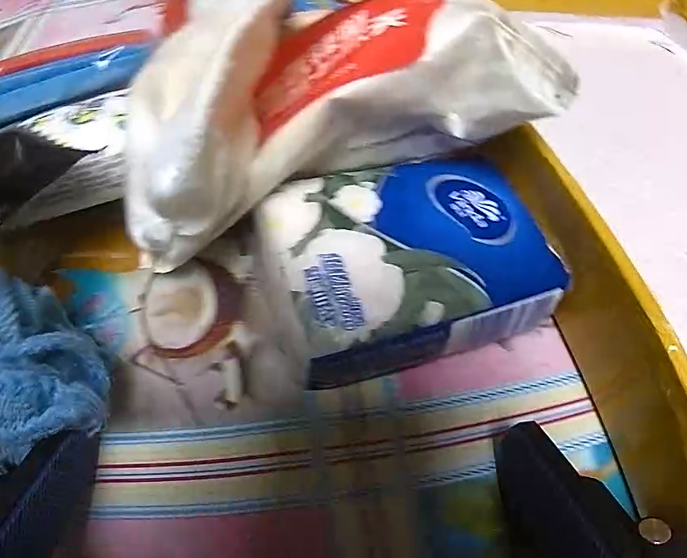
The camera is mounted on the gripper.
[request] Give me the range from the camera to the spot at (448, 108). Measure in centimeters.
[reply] 12.2cm
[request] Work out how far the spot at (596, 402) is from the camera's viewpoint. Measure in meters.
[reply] 0.130m
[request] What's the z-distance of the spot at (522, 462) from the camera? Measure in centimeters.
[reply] 10.2cm
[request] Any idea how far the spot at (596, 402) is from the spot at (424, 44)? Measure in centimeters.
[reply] 11.1cm
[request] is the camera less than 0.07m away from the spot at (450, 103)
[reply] no
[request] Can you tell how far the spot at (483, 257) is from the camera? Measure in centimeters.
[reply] 12.8cm
